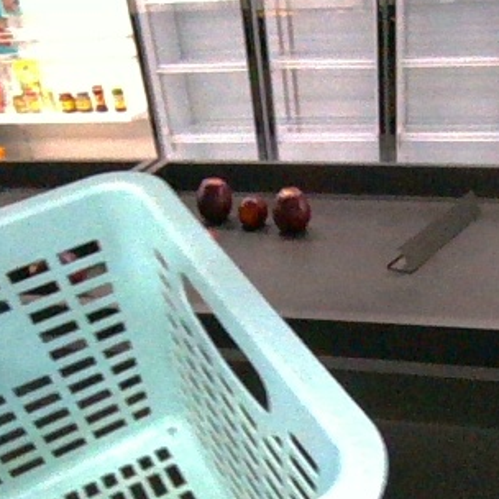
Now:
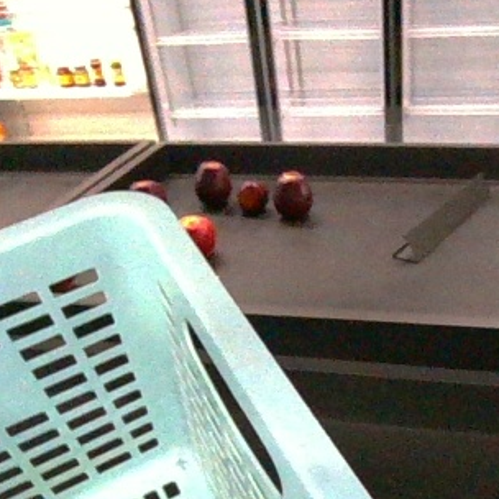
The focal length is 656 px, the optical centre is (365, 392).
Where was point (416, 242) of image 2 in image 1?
[410, 253]
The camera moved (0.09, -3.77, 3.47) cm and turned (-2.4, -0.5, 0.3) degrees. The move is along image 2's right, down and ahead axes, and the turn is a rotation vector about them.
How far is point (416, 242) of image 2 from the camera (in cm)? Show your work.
Match in image 1: (410, 253)
Lens distortion: small
Corrected for the turn = (410, 253) rotated by (2.4, 0.5, -0.3) degrees = (415, 224)
Shift in y = 224 − 242 = -18 px
Pixels from centre = 224 − 392 = -168 px
Depth = (focal length × move down − pixels from centre × move ahead) ÷ shift = (656 × (-3.77) − (-168) × 3.47) ÷ (-18) = (-2473.12 − (-582.96)) ÷ (-18) = -1890.16 ÷ (-18) = 105.0 cm
